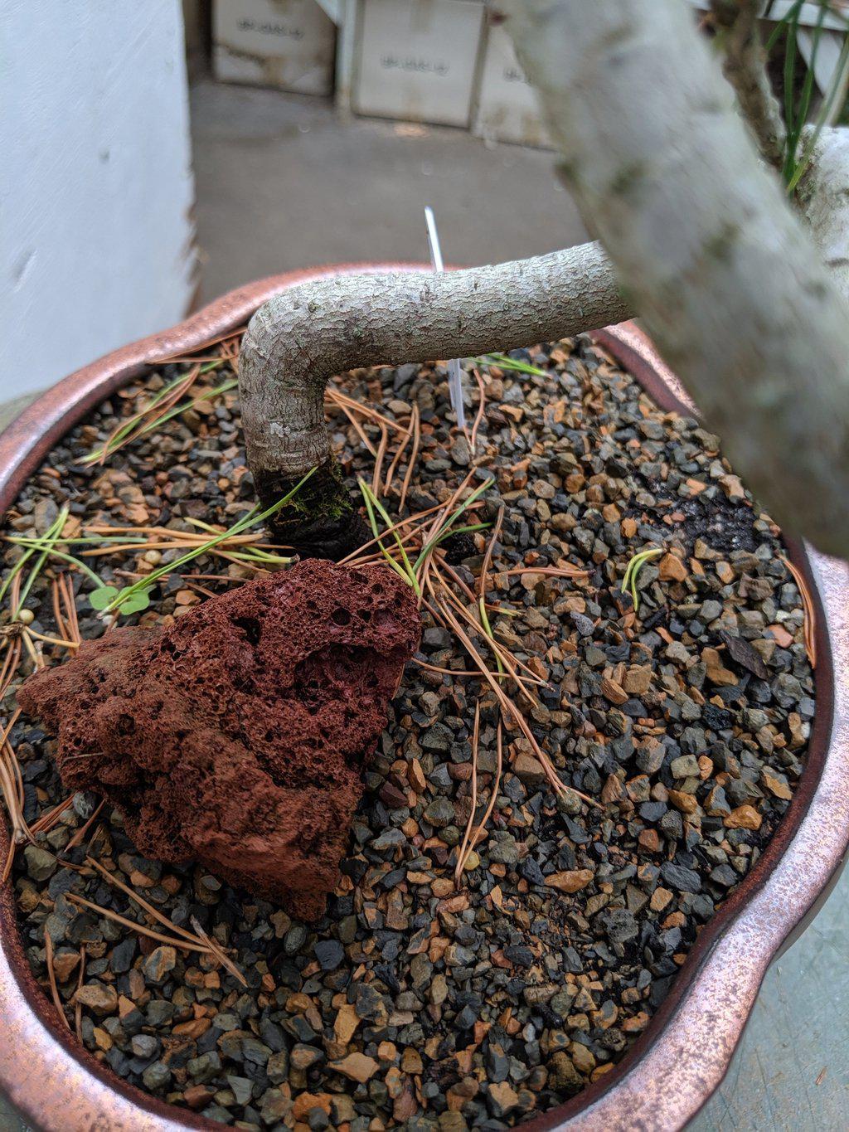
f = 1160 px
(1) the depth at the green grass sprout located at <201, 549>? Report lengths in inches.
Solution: Approximately 14.8 inches
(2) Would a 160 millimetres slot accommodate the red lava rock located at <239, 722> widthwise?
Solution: Yes
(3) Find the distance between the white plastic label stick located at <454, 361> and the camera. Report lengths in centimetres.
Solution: Approximately 40.6 centimetres
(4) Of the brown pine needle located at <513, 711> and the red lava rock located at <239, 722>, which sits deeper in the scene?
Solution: The brown pine needle
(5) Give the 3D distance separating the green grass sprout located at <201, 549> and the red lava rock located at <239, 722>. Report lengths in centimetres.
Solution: Approximately 8.2 centimetres
